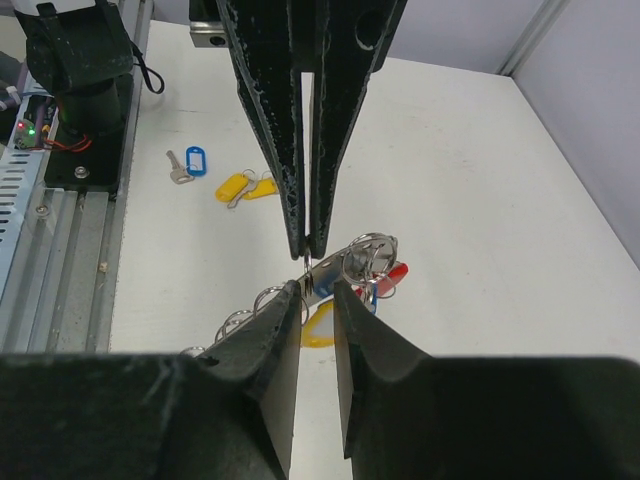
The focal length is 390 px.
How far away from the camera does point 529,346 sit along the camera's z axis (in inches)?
17.63

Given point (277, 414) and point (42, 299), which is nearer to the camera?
point (277, 414)

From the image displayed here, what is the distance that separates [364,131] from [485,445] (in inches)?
23.23

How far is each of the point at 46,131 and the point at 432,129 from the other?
53.7cm

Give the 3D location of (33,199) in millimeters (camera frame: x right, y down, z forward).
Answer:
(-294, -44, 393)

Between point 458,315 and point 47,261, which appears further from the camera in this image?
point 458,315

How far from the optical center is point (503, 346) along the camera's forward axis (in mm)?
439

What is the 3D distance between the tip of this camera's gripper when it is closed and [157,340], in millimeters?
256

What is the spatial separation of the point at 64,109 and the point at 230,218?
209mm

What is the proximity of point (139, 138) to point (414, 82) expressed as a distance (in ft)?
1.579

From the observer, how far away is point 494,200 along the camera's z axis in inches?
22.71

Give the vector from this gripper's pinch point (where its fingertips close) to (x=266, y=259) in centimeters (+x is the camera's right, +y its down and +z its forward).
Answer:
(-5.8, 0.0, 27.2)

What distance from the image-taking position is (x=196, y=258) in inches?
15.80

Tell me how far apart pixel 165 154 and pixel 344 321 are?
0.429 meters

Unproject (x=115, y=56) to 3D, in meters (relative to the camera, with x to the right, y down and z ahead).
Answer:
(-0.200, -0.181, 0.373)

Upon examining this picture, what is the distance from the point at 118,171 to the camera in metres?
0.428

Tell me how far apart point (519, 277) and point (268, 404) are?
517mm

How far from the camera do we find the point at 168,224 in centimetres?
41.4

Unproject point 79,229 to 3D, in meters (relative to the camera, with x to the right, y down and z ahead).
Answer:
(-0.243, -0.013, 0.388)

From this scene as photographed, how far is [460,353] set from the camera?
0.421 metres

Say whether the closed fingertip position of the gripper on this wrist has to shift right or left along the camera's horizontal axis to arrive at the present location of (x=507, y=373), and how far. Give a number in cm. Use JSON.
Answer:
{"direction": "right", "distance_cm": 1.8}

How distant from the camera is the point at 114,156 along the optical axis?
1.433 ft

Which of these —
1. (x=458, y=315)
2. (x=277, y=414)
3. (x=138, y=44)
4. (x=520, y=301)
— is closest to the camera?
(x=277, y=414)

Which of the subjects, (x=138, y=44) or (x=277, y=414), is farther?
(x=138, y=44)

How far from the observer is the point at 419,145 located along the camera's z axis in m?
0.604

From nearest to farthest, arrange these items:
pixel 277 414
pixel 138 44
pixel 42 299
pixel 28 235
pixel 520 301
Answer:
1. pixel 277 414
2. pixel 42 299
3. pixel 28 235
4. pixel 520 301
5. pixel 138 44

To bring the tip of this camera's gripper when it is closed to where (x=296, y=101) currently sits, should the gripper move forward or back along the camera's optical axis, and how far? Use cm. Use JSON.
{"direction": "back", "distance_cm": 3.7}
